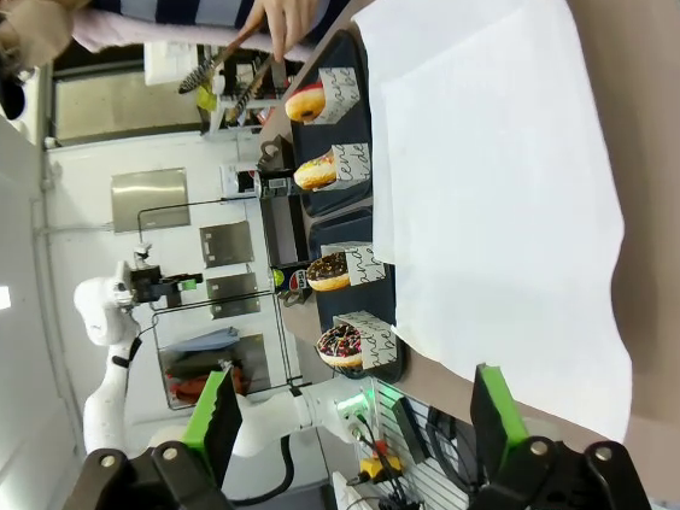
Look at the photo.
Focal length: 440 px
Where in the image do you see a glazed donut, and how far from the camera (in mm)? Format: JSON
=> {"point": [306, 101], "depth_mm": 610}
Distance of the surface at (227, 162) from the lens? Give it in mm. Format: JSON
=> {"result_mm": 3159}
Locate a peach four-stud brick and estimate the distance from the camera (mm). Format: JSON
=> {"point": null, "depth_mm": null}
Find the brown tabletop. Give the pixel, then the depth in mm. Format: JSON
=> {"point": [667, 195], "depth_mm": 237}
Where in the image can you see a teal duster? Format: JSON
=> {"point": null}
